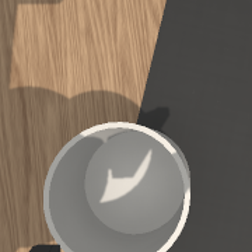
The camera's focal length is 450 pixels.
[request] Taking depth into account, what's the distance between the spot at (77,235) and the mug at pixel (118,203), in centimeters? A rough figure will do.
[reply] Approximately 6 cm
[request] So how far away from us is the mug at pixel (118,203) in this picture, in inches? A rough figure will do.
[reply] Approximately 13 in
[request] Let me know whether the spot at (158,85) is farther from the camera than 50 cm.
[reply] No
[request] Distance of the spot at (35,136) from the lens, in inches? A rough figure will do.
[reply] Approximately 14 in
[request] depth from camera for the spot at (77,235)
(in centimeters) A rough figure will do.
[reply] Approximately 27 cm
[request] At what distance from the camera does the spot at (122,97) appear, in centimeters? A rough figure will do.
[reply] Approximately 34 cm
